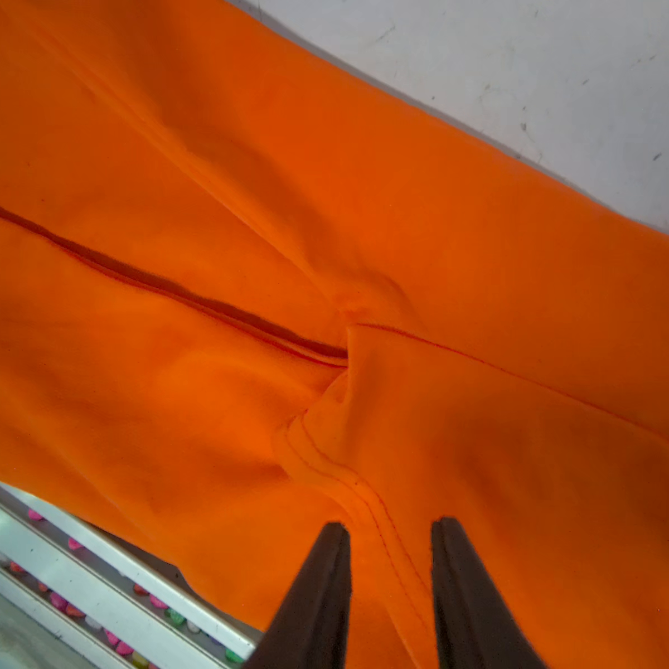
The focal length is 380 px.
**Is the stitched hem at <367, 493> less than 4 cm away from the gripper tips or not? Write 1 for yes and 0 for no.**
0

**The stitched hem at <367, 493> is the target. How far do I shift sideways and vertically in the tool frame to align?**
left by 0.8 cm; down by 3.0 cm

